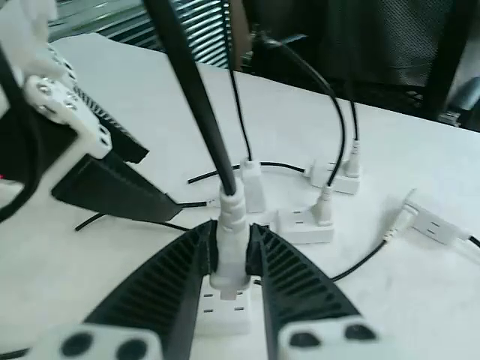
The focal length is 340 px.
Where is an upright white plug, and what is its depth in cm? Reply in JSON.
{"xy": [230, 211], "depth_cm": 11.5}
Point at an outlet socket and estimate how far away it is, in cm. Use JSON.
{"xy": [223, 310], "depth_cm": 25.5}
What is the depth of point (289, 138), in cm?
41.7
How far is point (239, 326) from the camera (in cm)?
24.7
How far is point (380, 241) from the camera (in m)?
0.299
